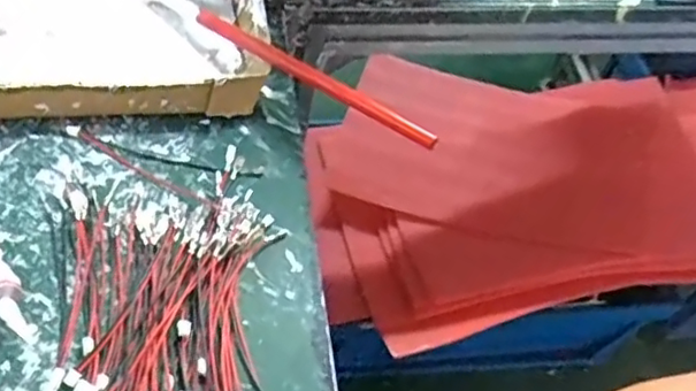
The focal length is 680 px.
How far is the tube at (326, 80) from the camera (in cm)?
44.7
